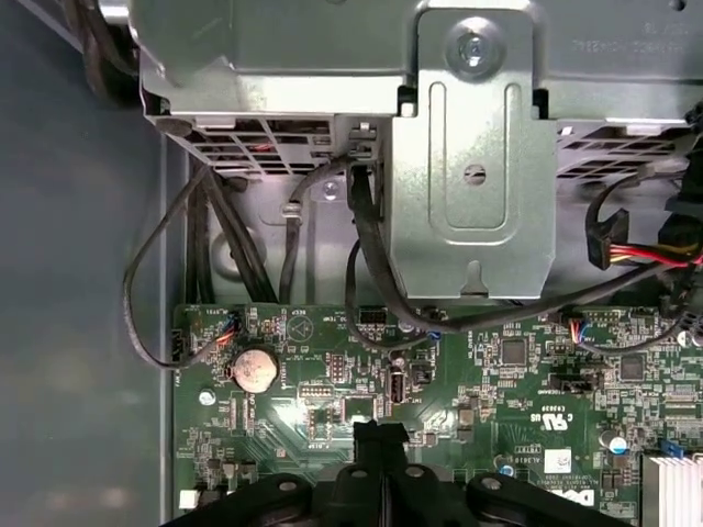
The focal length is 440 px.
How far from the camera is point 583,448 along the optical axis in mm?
208

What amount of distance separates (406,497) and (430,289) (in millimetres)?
55

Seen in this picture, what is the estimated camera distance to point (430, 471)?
10.5 centimetres

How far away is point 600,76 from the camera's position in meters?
0.126

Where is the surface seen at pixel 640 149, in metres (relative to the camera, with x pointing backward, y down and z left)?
(-0.160, -0.045, -0.108)

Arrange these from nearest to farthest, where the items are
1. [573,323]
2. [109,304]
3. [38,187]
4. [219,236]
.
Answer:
[38,187], [109,304], [573,323], [219,236]

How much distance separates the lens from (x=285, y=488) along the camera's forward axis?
99mm

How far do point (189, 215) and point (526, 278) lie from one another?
0.164 meters

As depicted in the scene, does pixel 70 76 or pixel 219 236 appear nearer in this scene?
pixel 70 76

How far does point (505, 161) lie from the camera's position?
125mm

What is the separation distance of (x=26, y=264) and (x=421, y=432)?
17.1 centimetres

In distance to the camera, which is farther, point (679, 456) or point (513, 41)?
point (679, 456)

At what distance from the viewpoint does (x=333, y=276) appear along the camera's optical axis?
0.221m

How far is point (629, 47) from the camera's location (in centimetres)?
12.6

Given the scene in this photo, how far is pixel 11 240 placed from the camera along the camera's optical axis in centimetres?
10.7

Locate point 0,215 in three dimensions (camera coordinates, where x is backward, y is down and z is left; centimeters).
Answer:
(-10.4, -1.3, 8.5)

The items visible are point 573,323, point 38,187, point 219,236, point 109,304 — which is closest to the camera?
point 38,187

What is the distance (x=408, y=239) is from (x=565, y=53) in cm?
7.2

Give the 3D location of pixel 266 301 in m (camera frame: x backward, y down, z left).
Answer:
(-0.216, 0.016, 0.042)

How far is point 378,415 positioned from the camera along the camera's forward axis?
0.207 metres

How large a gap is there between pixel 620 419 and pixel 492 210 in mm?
152

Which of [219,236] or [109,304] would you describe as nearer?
[109,304]

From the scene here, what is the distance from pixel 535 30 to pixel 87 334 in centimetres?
16.8
